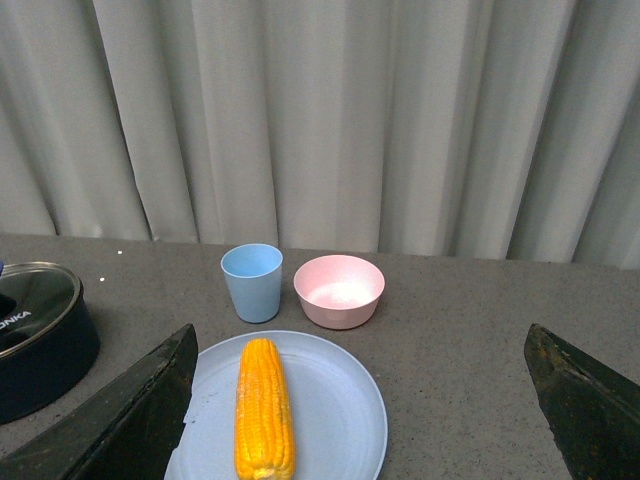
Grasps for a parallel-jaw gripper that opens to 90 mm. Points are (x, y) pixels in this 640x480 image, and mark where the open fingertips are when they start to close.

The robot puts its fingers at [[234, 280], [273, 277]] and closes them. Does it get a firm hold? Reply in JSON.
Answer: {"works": false, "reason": "too_narrow"}

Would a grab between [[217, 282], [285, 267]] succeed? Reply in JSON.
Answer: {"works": true}

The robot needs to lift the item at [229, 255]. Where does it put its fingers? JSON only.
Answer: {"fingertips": [[218, 283], [289, 275]]}

